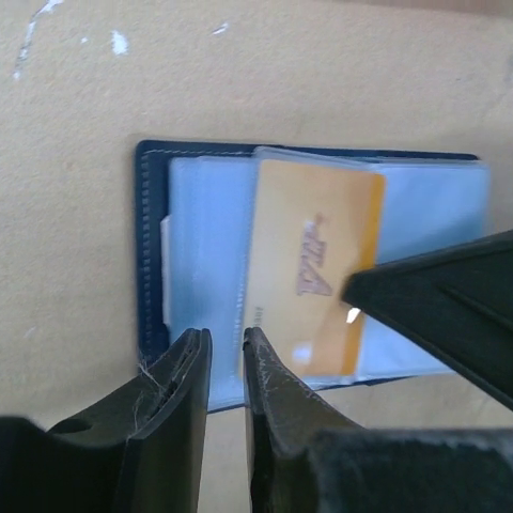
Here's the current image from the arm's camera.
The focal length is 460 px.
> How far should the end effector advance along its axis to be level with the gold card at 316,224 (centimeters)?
5.0 centimeters
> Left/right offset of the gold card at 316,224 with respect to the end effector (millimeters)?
34 millimeters to the right
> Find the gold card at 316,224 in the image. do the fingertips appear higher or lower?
lower
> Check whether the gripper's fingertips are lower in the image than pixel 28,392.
no
